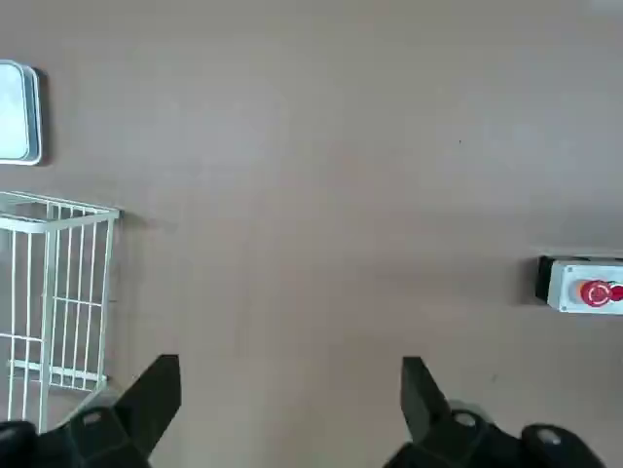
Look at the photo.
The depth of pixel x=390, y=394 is 64.2 cm.
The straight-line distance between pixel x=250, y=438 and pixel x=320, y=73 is 62.0 cm.
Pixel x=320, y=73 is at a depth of 56.2 cm.
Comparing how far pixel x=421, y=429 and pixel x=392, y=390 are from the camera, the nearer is pixel x=421, y=429.
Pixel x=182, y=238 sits 60.9 cm from the camera.
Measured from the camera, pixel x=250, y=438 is 66.5 cm away.
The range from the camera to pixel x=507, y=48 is 54.7 cm.
